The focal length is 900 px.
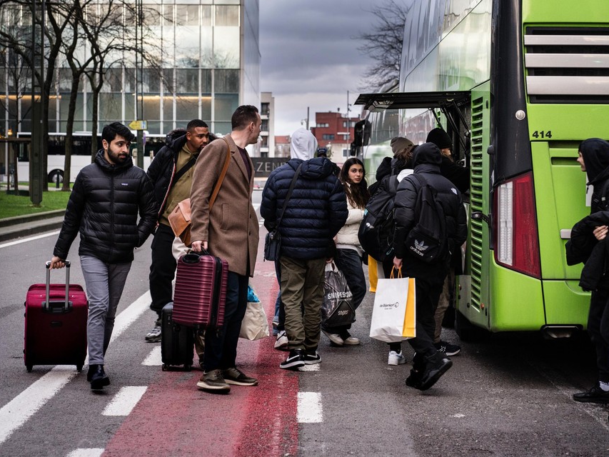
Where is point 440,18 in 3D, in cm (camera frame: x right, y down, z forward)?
(148, -228, 980)

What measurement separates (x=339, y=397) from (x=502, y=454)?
157 cm

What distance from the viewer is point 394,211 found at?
6558 mm

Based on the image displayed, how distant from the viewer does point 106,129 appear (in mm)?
6658

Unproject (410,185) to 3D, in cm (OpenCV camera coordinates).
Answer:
(76, -31, 650)

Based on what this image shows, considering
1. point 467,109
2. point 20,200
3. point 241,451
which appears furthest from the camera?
point 20,200

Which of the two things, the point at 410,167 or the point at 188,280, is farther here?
the point at 410,167

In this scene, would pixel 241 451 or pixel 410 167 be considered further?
pixel 410 167

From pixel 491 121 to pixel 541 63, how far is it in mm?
536

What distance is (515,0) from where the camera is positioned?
6.44m

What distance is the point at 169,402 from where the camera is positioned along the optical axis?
6052 mm

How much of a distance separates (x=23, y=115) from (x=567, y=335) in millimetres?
62061

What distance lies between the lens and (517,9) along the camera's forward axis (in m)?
6.42

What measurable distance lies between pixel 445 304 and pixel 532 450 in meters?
2.56

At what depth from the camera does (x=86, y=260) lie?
6.60 meters

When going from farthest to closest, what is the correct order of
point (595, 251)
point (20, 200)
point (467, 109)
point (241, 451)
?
point (20, 200)
point (467, 109)
point (595, 251)
point (241, 451)

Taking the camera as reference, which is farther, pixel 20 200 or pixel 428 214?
pixel 20 200

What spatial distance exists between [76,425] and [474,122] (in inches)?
155

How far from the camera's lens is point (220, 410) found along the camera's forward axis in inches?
231

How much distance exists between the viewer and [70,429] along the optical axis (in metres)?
5.38

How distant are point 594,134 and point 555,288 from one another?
44.7 inches

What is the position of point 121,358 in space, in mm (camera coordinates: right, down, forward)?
(-1523, 1080, 7537)

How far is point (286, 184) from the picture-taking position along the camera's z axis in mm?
7147
